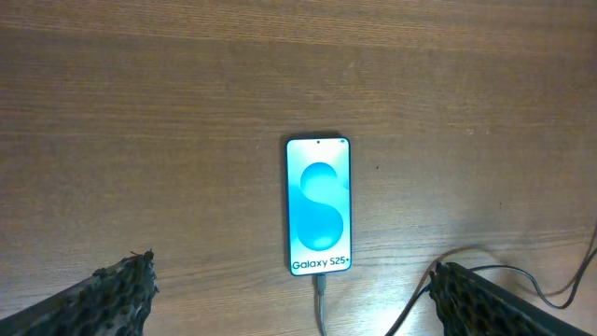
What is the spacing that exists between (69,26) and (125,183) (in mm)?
159

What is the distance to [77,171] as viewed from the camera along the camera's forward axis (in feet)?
0.98

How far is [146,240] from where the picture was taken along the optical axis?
31.7 cm

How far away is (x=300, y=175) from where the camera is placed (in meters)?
0.34

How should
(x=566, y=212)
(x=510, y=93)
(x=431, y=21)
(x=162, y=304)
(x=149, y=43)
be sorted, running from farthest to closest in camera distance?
(x=566, y=212) → (x=510, y=93) → (x=431, y=21) → (x=162, y=304) → (x=149, y=43)

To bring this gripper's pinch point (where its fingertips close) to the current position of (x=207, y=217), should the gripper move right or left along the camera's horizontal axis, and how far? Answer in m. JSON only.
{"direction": "left", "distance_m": 0.099}

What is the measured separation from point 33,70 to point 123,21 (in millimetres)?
95

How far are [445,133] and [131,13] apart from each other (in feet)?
1.25

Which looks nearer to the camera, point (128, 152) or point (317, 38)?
point (128, 152)

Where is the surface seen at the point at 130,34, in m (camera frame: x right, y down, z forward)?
(-0.168, -0.134, 0.299)

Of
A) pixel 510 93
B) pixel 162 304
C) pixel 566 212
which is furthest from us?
pixel 566 212

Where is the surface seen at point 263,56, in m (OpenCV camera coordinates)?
(-0.039, -0.122, 0.329)

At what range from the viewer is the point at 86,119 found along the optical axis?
0.30 m

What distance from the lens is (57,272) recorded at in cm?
30.1

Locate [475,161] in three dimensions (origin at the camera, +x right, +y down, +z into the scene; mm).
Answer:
(234, -9, 399)

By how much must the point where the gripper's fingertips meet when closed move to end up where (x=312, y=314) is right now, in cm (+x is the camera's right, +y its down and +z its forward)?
(1.8, 14.2, 27.0)

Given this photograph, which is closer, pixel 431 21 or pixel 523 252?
pixel 431 21

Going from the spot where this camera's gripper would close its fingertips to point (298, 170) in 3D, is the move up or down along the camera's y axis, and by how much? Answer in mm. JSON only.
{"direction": "up", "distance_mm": 32}

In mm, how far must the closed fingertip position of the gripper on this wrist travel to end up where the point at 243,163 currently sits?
249

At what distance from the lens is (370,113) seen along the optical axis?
0.36 m

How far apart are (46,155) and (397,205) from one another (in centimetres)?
38.4

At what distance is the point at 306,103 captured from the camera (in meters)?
0.34

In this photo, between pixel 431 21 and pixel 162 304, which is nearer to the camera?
pixel 162 304

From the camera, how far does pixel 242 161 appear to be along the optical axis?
13.10 inches

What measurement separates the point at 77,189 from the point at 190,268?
0.14m

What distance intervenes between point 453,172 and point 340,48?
0.705ft

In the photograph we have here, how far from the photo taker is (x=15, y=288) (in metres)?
0.29
